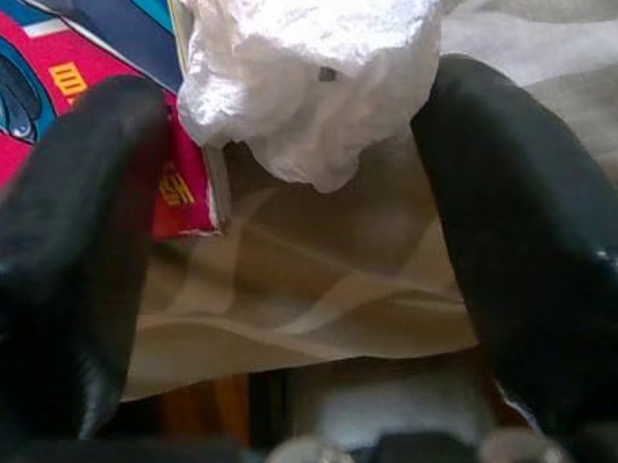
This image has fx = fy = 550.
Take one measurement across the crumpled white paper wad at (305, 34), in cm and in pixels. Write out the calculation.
Real size ≈ 4.0 cm
Opposite edges: (186, 42), (437, 27)
Size in the image = sqrt((437 - 186)^2 + (42 - 27)^2) = 251 px
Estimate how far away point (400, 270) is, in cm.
12.5
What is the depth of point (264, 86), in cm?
8.2
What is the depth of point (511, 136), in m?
0.069
